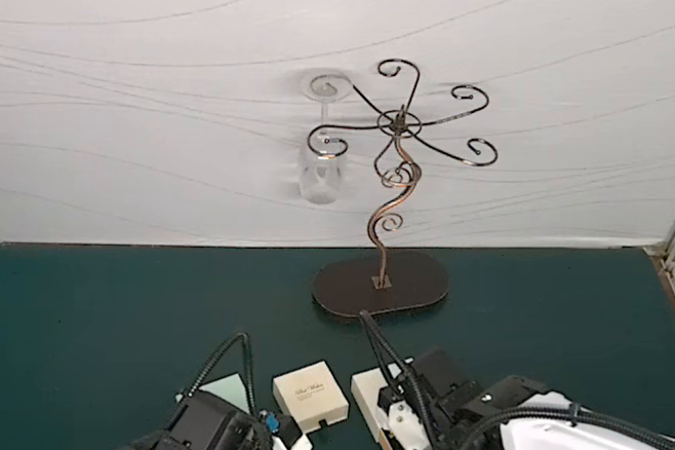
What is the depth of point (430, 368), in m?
0.752
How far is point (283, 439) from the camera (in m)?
0.764
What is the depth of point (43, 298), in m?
1.178
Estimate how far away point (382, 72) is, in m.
1.008
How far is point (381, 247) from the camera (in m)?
1.118
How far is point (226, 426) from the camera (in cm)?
67.4
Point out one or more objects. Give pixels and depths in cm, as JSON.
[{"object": "bronze swirl jewelry stand", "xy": [402, 152], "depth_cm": 98.8}]
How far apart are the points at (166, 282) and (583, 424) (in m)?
0.743
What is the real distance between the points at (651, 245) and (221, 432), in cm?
93.4
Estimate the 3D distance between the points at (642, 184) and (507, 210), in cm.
21.8
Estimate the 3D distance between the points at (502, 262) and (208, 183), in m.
0.488
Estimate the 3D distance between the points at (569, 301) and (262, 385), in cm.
51.7
